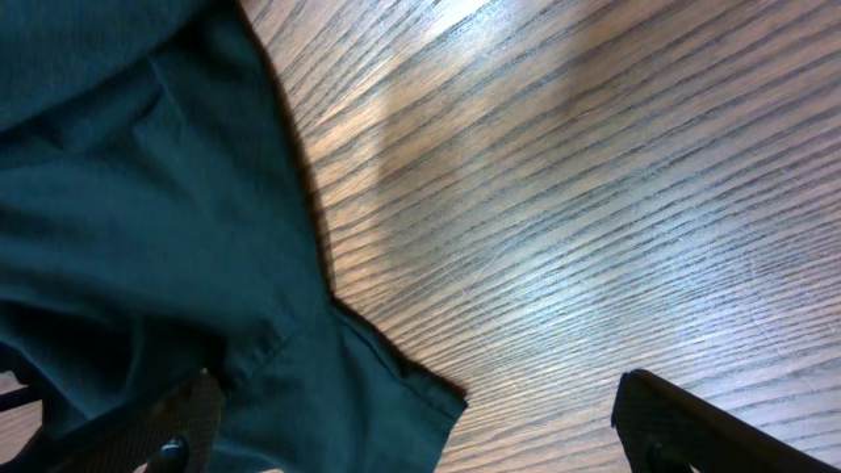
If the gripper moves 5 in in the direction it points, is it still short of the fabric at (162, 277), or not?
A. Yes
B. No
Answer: B
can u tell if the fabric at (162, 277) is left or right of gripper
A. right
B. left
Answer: B
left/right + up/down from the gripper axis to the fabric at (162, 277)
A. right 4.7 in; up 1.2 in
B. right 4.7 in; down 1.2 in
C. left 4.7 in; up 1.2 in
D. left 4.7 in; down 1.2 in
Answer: D
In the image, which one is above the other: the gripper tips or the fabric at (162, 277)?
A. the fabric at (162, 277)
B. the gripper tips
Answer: A
